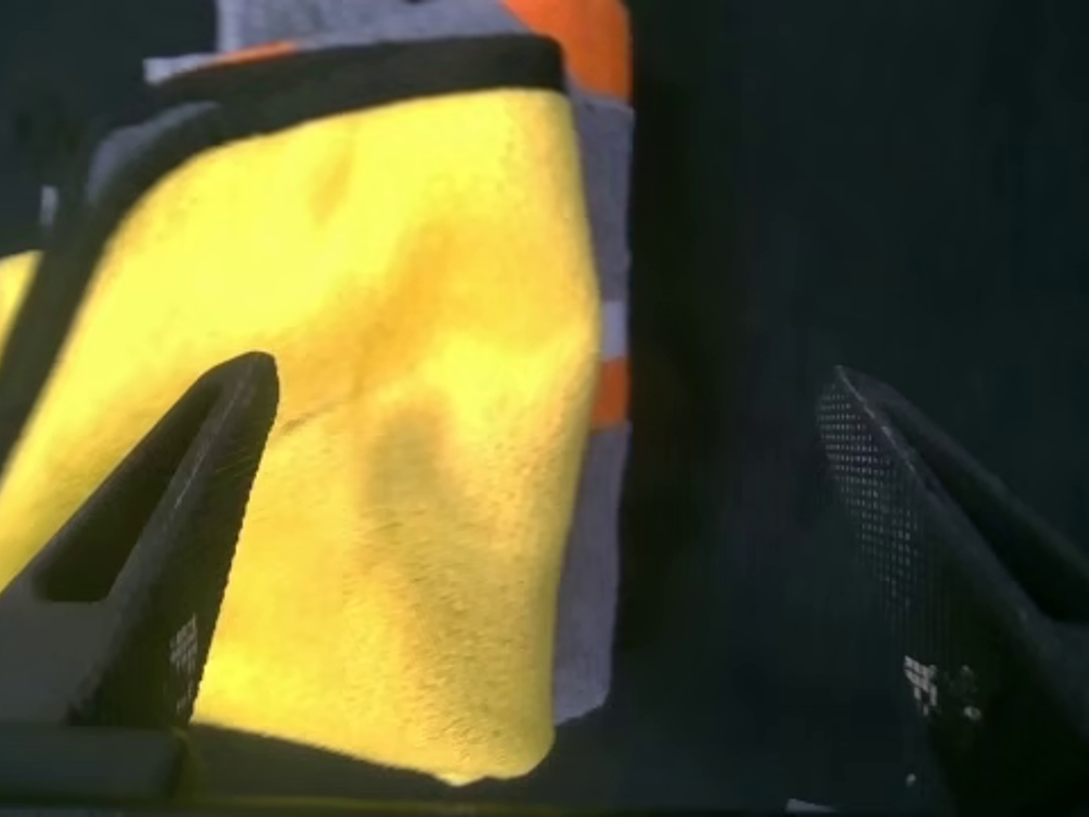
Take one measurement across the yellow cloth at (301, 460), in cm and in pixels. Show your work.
Real size ≈ 14.5 cm
Edges: (239, 727), (384, 107)
Apparent size = sqrt((384 - 239)^2 + (727 - 107)^2) = 637 px
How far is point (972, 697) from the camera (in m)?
0.082
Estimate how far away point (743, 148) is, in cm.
20.5
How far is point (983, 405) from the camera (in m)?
0.198
